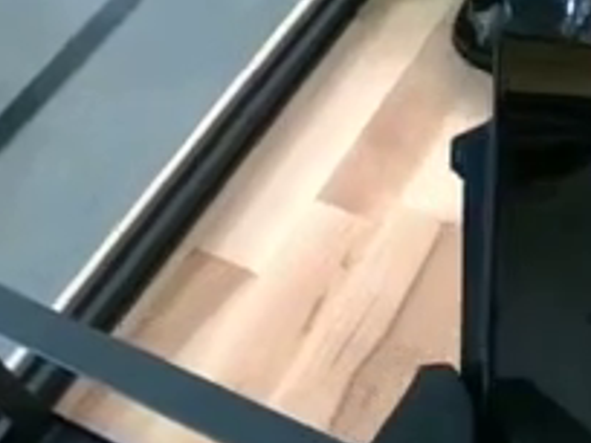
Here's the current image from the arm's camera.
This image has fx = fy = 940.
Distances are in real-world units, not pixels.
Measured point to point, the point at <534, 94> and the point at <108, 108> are 1860 mm apart.
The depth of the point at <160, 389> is 283 mm.
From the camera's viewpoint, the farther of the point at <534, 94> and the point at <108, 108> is the point at <108, 108>.
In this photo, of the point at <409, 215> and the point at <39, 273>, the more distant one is the point at <39, 273>.
